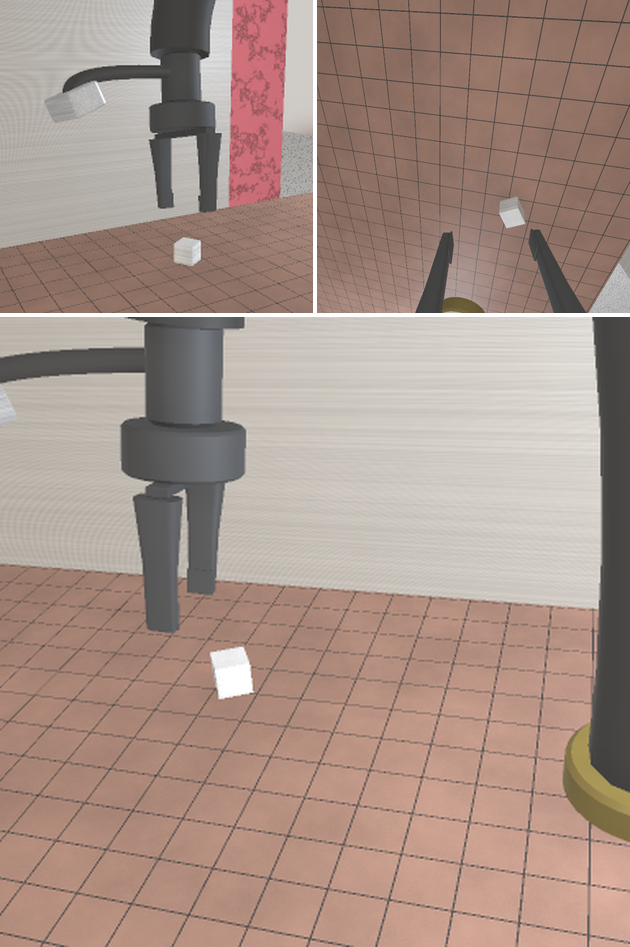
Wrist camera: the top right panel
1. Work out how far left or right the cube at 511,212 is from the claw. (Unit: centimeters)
right by 2.7 cm
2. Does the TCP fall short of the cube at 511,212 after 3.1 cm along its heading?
yes
